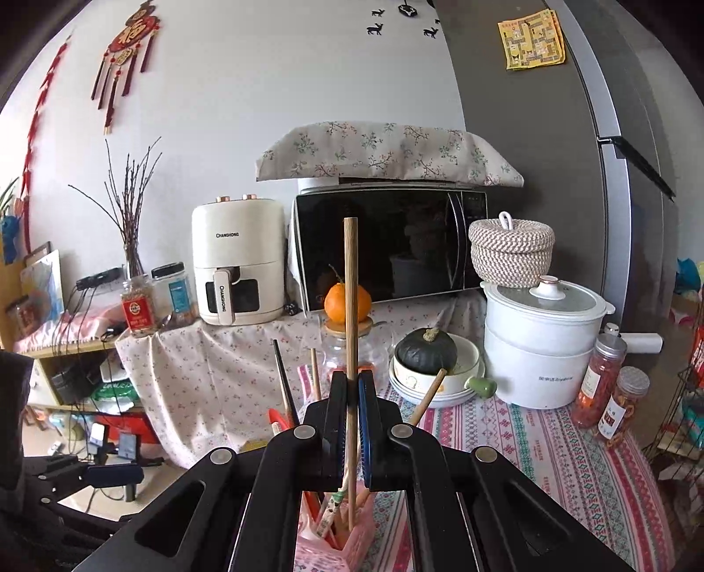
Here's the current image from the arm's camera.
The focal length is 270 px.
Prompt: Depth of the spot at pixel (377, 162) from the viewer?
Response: 18.6 in

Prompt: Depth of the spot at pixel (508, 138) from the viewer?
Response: 23.2 in

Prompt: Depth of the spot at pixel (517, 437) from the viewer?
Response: 12.5 in

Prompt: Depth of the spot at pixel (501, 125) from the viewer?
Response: 23.4 in

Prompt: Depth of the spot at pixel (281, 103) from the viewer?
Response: 26.4 in

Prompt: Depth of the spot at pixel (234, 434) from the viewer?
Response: 21.8 in

